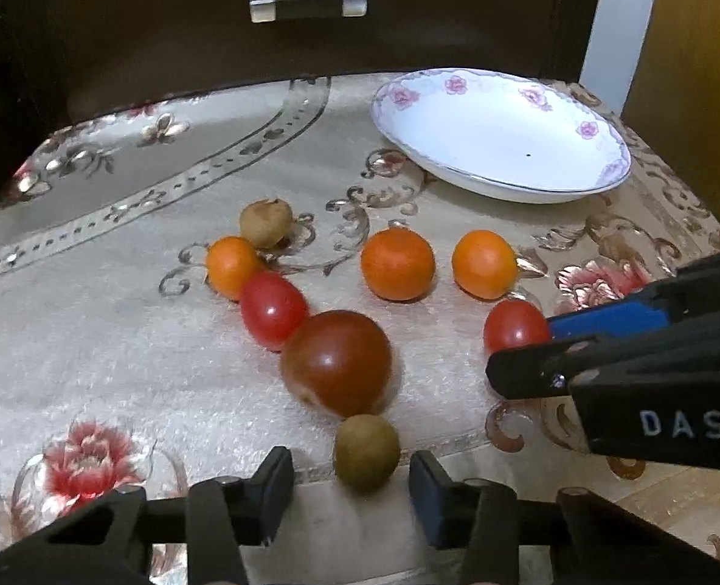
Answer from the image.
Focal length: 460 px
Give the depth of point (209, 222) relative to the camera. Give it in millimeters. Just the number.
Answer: 253
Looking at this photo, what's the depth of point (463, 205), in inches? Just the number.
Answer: 10.6
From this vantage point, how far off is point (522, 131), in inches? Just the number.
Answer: 12.7
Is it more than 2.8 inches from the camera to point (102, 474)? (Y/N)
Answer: Y
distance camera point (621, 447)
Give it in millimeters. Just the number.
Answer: 81
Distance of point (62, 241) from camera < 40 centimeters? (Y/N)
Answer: Y
